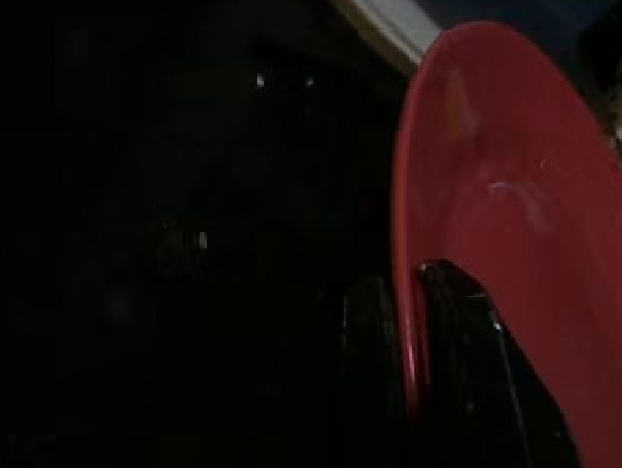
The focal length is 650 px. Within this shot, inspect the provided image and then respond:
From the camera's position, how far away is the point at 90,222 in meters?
0.168

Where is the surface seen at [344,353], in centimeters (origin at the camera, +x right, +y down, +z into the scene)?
(0.4, 1.5, 8.1)

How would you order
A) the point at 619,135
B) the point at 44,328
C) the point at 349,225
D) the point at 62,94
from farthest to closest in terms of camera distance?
the point at 619,135 → the point at 349,225 → the point at 62,94 → the point at 44,328

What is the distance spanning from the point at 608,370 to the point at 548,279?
0.129ft

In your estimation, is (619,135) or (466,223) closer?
(466,223)

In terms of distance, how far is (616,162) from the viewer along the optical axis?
232 mm

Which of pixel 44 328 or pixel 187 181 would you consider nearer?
pixel 44 328

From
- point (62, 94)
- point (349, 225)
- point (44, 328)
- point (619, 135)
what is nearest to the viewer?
point (44, 328)

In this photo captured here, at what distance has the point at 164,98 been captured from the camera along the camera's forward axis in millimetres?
206

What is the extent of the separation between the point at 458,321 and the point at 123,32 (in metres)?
0.169

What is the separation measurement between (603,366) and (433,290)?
0.490 feet

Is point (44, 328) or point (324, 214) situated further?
point (324, 214)

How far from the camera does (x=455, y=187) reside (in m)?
0.183

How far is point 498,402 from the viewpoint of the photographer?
0.073m

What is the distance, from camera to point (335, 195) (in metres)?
0.226

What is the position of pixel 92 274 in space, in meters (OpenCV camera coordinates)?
(-0.053, 0.010, 0.161)

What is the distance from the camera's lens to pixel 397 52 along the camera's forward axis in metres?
0.282

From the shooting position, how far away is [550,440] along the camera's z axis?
70mm

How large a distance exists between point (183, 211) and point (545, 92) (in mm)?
122

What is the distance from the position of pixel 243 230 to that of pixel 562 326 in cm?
10.7

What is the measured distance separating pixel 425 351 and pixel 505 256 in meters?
0.115

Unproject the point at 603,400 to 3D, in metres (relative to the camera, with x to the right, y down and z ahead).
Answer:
(0.095, 0.054, 0.204)

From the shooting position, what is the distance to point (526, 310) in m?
0.192
